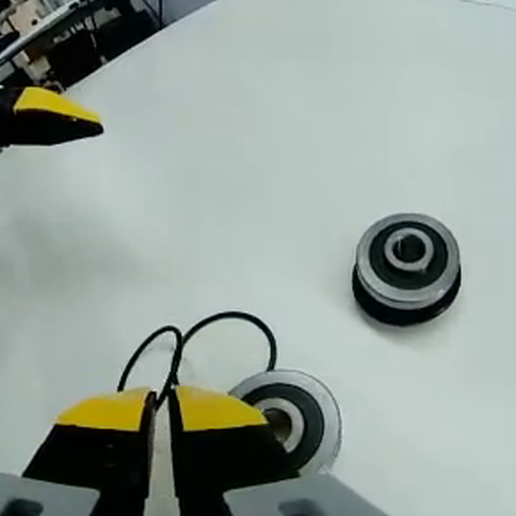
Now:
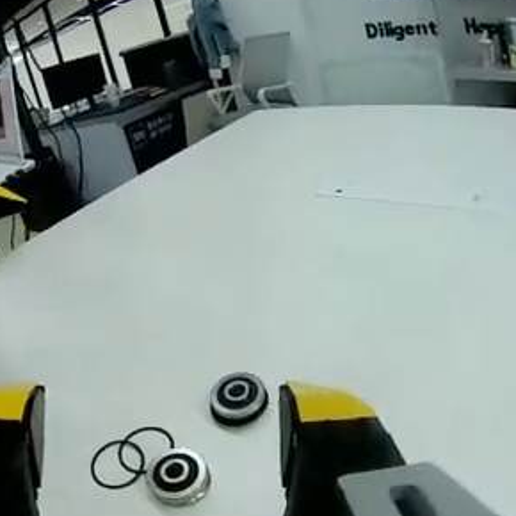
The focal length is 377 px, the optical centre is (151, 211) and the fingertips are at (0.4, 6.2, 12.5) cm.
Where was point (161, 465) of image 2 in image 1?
[252, 404]
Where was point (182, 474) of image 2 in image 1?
[290, 433]
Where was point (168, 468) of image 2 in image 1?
[265, 415]
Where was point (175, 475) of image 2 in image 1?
[278, 433]
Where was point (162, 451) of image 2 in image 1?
[255, 371]
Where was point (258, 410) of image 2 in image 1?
[451, 292]
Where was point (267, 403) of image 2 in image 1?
[462, 278]
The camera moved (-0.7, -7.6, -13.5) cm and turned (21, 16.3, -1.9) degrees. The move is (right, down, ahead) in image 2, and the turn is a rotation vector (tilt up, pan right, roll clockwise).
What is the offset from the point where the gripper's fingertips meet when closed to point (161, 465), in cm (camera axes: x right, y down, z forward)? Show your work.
Match in image 1: (252, 404)
Lens distortion: too large to triangulate
Depth: about 21.1 cm
Right of the camera: about 0.6 cm
Down from the camera: about 17.0 cm
From the fingertips = (right, down, depth) - fingertips = (0.6, 17.0, 21.1) - (0.4, 6.2, 12.5) = (0.2, 10.8, 8.6) cm
Between the fingers? no
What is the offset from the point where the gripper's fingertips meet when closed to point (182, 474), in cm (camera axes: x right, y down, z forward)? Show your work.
Match in image 1: (290, 433)
Lens distortion: too large to triangulate
Depth: about 20.0 cm
Right of the camera: about 2.0 cm
Down from the camera: about 17.0 cm
From the fingertips = (right, down, depth) - fingertips = (2.0, 17.0, 20.0) - (0.4, 6.2, 12.5) = (1.6, 10.8, 7.5) cm
Between the fingers? no
